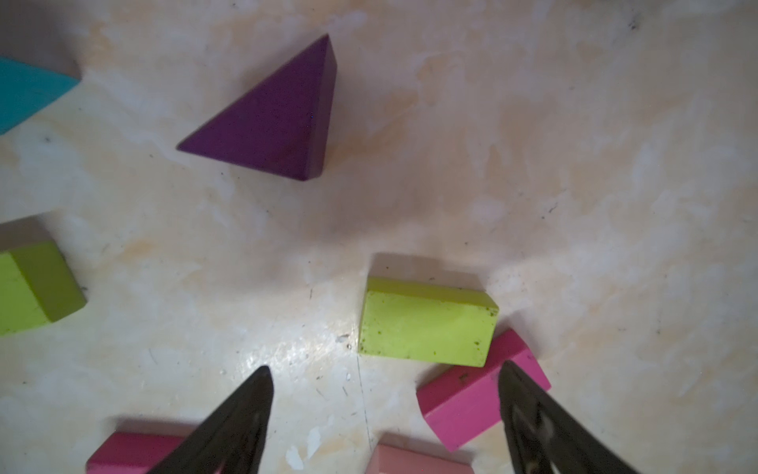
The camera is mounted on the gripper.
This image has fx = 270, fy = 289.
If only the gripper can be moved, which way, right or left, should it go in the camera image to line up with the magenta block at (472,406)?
Right.
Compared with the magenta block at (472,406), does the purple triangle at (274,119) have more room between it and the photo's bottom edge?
Yes.
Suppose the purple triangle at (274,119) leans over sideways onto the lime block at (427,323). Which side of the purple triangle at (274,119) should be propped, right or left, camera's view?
Right.
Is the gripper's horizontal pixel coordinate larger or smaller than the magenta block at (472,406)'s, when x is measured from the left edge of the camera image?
Smaller.
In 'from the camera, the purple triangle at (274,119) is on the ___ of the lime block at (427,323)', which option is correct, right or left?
Left.
